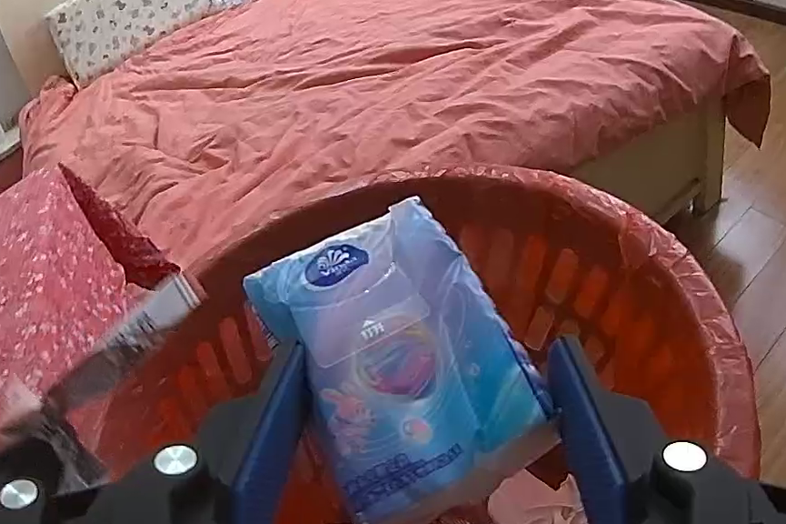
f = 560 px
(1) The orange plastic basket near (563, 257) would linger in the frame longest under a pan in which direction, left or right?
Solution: right
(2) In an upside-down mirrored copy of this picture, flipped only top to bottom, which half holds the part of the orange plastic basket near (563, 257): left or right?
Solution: right
